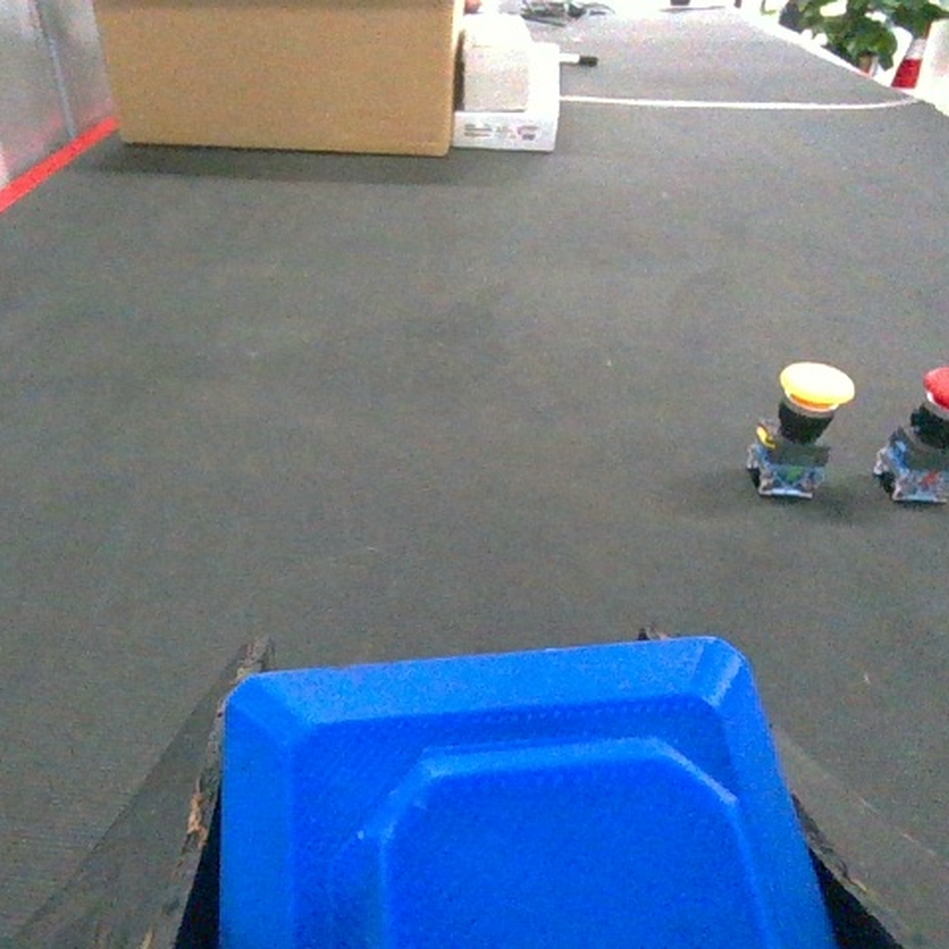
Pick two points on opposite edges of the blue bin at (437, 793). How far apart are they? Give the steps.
True span ≈ 4.7 cm
Opposite edges: (224, 793), (787, 793)
Apparent span = 787 - 224 = 563 px
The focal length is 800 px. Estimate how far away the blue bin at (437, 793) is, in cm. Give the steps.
Depth = focal length · true span / apparent span = 800 · 4.7 / 563 = 6.7 cm
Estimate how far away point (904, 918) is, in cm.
5.9
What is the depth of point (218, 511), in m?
0.486
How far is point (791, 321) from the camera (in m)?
0.690
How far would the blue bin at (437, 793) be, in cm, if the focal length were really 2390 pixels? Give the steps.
Depth = focal length · true span / apparent span = 2390 · 4.7 / 563 = 20.0 cm
